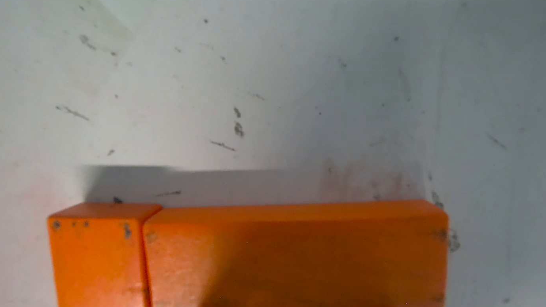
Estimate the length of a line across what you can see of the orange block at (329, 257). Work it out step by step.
True size ≈ 8.8 cm
Opposite edges: (147, 263), (446, 254)
Apparent size = √((446 − 147)² + (263 − 254)²) = 299 px
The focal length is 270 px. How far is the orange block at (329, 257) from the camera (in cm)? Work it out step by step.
Distance = focal length × true size / apparent size = 270 × 8.8 / 299 = 7.9 cm
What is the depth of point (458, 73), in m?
0.09
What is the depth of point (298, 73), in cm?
8.6
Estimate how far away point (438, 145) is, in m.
0.09
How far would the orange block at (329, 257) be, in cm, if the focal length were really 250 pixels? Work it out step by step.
Distance = focal length × true size / apparent size = 250 × 8.8 / 299 = 7.4 cm
